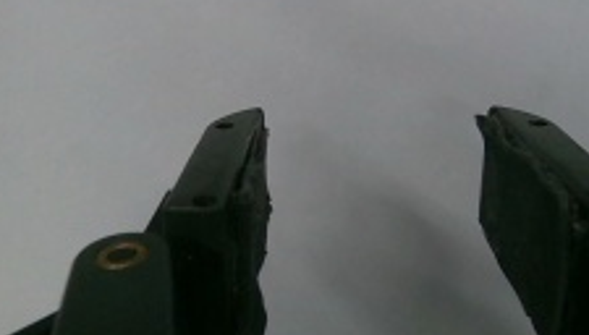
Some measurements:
[INFO] the spot at [129, 218] z-depth (centimeters): 13.2
[INFO] the spot at [401, 14] depth estimate (centimeters): 14.2
[INFO] viewer distance to the spot at [477, 3] (centimeters): 14.2
[INFO] viewer distance to the spot at [69, 32] (centimeters): 14.6
[INFO] depth reading for the spot at [126, 66] (centimeters): 14.3
[INFO] the spot at [30, 87] distance to camera (centimeters): 14.3
[INFO] depth of the spot at [278, 126] (centimeters): 13.6
[INFO] 3D dist the spot at [278, 126] to the spot at [129, 218] (centimeters): 3.9
